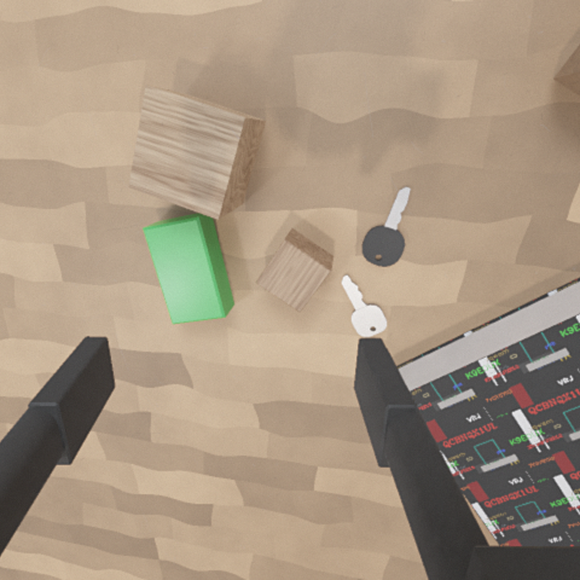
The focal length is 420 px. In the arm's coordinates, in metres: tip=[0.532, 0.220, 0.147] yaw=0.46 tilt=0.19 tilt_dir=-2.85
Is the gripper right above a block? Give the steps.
Block: pixel (296, 270)
Going straight down, the gripper lands at: (290, 256)
Offset right in the image: about 0.004 m
Offset up in the image: about -0.008 m
Image right, in the arm's axes = (cos(yaw), sin(yaw)) = (cos(0.46), sin(0.46)) = (0.896, 0.444)
Image up, in the arm's axes = (-sin(yaw), cos(yaw)) = (-0.444, 0.896)
Move = offset right * image right + offset up * image up = 0.004 * (0.896, 0.444) + (-0.008) * (-0.444, 0.896) = (0.007, -0.005) m
New position = tip + move = (0.532, 0.220) + (0.007, -0.005) = (0.539, 0.215) m
Length of the move = sqrt(0.007^2 + (-0.005)^2) = 0.009 m
Lined up (within 0.02 m)? 0.009 < 0.02, so yes
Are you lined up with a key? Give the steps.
Key: pixel (387, 236)
Going straight down, the gripper lands at: (290, 256)
Offset right in the image: about 0.054 m
Offset up in the image: about 0.008 m
Image right, in the arm's axes = (cos(yaw), sin(yaw)) = (cos(0.46), sin(0.46)) = (0.896, 0.444)
Image up, in the arm's axes = (-sin(yaw), cos(yaw)) = (-0.444, 0.896)
Move = offset right * image right + offset up * image up = 0.054 * (0.896, 0.444) + 0.008 * (-0.444, 0.896) = (0.045, 0.031) m
New position = tip + move = (0.532, 0.220) + (0.045, 0.031) = (0.577, 0.251) m
Length of the move = sqrt(0.045^2 + 0.031^2) = 0.055 m
Lined up (within 0.02 m)? 0.055 >= 0.02, so no
